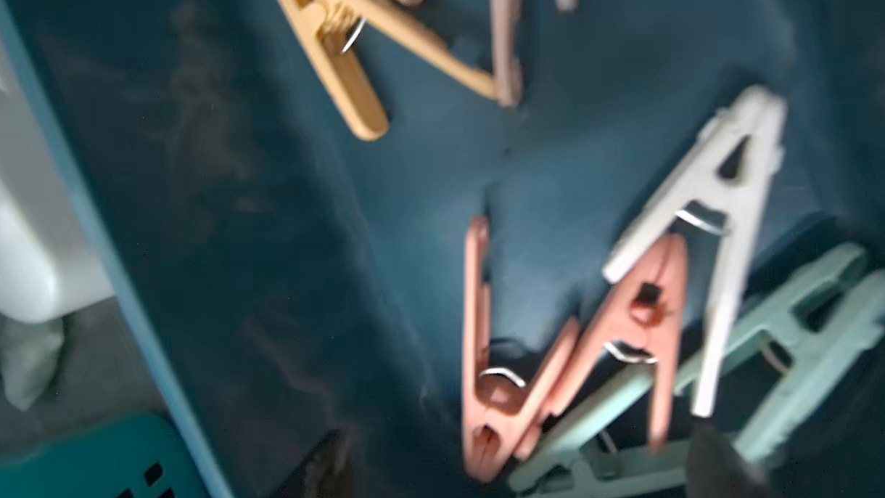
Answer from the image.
If you stuck a marker halfway between the white peg at (722, 208) and the loose clothespins at (548, 382), which side of the marker would the white peg at (722, 208) be on, right or left?
Answer:
right
Reading the image from left to right, which do you come to first, the loose clothespins at (548, 382) or the white peg at (722, 208)?
Answer:
the loose clothespins
If you slide a card upward over the picture from the bottom, which of the mint peg at (836, 306) or the loose clothespins at (548, 382) disappears later?
Answer:
the mint peg
If the mint peg at (836, 306) is the target, which direction of camera turn would worsen the aim, left or right?
Answer:
left
